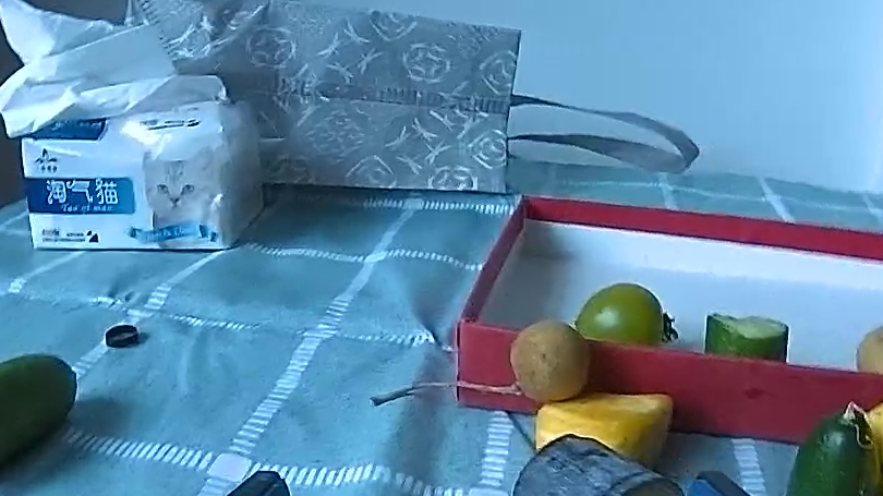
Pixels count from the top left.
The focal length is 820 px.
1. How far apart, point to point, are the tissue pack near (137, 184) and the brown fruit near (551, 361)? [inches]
11.1
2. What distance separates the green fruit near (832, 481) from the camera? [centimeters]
23.0
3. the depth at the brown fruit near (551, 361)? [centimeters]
26.3
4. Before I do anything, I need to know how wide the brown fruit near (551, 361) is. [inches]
1.1
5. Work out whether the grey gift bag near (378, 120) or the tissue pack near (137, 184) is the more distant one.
grey gift bag
